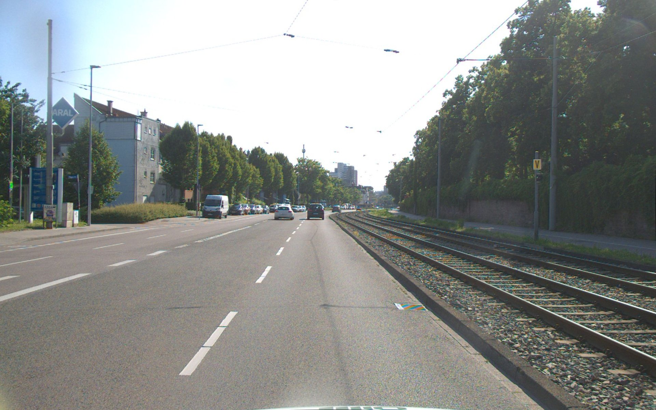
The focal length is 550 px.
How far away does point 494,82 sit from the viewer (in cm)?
4375

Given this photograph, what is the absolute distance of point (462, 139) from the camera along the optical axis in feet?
181

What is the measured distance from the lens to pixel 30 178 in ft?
121

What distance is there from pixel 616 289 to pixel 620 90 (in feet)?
69.4

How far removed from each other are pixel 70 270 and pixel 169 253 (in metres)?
4.52

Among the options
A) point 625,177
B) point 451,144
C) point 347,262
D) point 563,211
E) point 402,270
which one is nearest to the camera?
point 402,270

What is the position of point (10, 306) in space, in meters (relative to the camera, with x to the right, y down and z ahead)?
(-4.66, 1.45, 7.95)

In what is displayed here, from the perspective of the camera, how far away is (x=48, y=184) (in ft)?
99.3

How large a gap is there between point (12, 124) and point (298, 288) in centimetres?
3334

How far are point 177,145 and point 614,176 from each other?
49572mm

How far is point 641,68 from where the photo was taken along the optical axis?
2894 centimetres

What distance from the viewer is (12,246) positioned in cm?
2176

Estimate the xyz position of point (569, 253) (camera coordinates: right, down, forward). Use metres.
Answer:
(7.95, 1.67, 18.57)

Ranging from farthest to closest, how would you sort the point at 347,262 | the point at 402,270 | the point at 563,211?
the point at 563,211, the point at 347,262, the point at 402,270

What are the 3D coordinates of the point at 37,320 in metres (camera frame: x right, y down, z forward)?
(-3.87, 1.48, 7.21)

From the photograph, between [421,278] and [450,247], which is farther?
[450,247]

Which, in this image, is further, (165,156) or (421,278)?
(165,156)

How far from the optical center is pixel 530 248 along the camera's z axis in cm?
1998

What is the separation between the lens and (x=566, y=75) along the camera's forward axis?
32.9 meters

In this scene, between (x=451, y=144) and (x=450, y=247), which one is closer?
(x=450, y=247)

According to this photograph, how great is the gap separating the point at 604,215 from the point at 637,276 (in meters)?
14.7

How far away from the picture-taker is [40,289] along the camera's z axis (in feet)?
31.6

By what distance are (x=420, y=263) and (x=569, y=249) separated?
6653 mm
